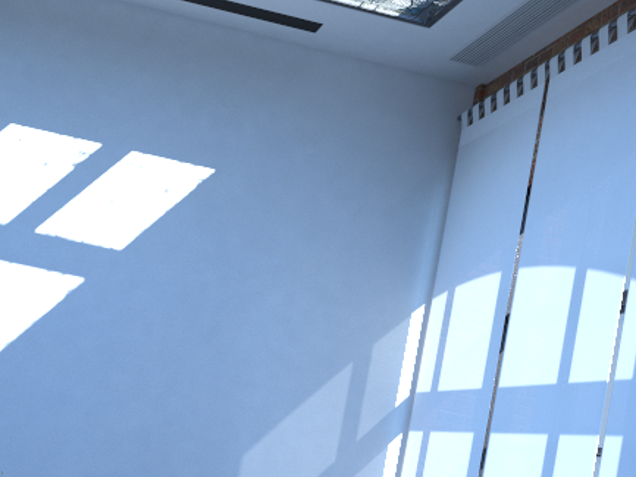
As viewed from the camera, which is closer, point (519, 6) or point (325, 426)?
point (519, 6)

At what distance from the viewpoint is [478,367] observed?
746cm

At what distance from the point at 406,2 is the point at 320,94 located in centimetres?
112

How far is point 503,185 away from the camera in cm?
775

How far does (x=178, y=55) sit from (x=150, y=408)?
7.39 ft

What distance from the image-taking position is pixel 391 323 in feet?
27.8

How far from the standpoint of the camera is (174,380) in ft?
26.4

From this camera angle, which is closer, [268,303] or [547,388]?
[547,388]

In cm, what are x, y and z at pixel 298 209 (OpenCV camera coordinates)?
(-13, -19, 842)

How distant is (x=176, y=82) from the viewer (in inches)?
327

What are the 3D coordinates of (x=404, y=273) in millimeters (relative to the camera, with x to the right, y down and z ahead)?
(554, 233, 8549)

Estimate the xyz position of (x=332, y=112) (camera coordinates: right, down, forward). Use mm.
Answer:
(86, -809, 8563)

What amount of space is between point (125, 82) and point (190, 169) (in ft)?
2.22

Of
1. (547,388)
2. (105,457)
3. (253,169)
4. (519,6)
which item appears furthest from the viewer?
(253,169)

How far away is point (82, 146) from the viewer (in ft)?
26.6

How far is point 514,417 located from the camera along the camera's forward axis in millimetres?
6828

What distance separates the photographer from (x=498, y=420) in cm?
701

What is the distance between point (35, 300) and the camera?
25.9ft

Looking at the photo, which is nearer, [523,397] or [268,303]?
[523,397]

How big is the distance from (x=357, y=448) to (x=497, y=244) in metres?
1.65

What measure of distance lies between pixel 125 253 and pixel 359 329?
158 centimetres

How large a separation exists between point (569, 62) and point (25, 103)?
127 inches

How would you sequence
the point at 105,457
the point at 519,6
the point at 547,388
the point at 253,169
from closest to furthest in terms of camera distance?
the point at 547,388, the point at 519,6, the point at 105,457, the point at 253,169
